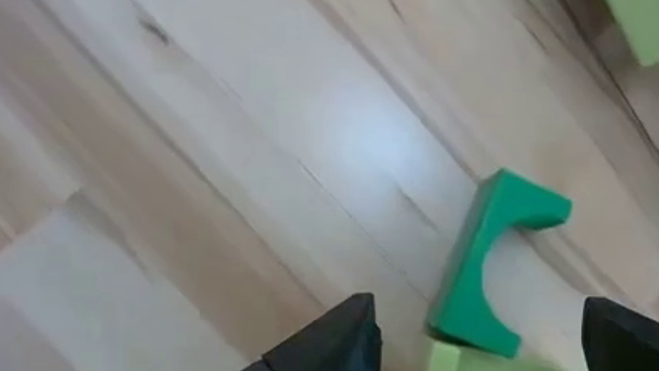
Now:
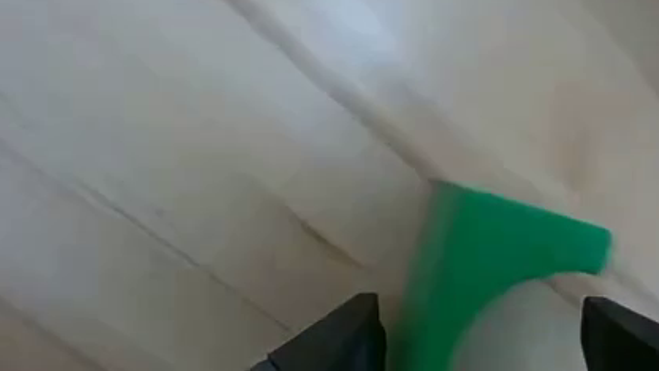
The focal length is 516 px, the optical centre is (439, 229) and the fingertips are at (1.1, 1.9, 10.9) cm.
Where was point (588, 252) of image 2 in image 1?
[558, 205]
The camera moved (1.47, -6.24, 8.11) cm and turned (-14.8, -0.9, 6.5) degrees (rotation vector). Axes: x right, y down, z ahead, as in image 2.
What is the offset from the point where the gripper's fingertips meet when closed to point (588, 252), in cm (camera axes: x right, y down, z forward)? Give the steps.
Same point in image 1: (558, 205)
Lens distortion: small
Corrected for the turn = (558, 205) rotated by (14.8, 0.9, -6.5) degrees = (561, 52)
Shift in y = 52 − 252 = -200 px
Pixels from centre = 52 − 229 = -177 px
Depth = (focal length × move down − pixels from centre × move ahead) / shift = (516 × (-6.24) − (-177) × 8.11) / (-200) = (-3219.84 − (-1435.47)) / (-200) = -1784.37 / (-200) = 8.9 cm
Right of the camera = (x − centre x) × depth / focal length = (588 − 439) × 8.9 / 516 = 2.6 cm
Down from the camera = (y − centre y) × depth / focal length = (252 − 229) × 8.9 / 516 = 0.4 cm
Offset = (right, down, depth) − fingertips = (2.6, 0.4, 8.9) − (1.1, 1.9, 10.9) = (1.5, -1.5, -2.0) cm
Would closing now pinch that exact spot? no
